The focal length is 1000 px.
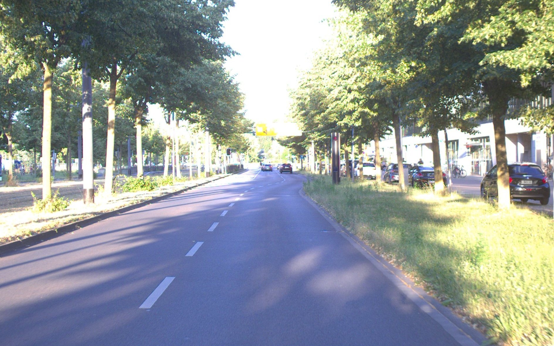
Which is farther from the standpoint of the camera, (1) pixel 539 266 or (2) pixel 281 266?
(2) pixel 281 266

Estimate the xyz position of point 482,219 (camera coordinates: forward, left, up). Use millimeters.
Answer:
(23821, -4882, -1097)

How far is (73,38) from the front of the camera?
26418 mm

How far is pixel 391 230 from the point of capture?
19285mm

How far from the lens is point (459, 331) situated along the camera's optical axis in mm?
9062

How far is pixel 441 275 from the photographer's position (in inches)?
456

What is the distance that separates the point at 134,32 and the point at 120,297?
17678 mm

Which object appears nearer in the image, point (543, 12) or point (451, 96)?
point (543, 12)

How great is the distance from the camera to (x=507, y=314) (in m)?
8.49

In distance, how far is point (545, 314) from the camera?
8.45m

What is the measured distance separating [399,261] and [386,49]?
11.5 m

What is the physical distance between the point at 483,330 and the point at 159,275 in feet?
18.4

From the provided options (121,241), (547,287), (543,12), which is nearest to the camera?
(547,287)

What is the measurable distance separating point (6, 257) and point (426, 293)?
6903 mm

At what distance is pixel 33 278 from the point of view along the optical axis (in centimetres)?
1275

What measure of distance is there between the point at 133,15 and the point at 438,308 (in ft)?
57.3

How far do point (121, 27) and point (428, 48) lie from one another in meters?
8.62

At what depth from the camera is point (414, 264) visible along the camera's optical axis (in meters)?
13.8

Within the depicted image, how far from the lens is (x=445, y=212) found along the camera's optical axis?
26.8 meters

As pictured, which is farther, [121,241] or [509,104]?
[509,104]

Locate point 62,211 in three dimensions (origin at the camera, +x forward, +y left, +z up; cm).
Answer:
(2491, 532, -96)

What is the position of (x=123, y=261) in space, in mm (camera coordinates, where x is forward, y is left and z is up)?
(15093, 2311, -1328)

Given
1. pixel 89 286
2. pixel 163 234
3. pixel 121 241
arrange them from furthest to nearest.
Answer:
1. pixel 163 234
2. pixel 121 241
3. pixel 89 286
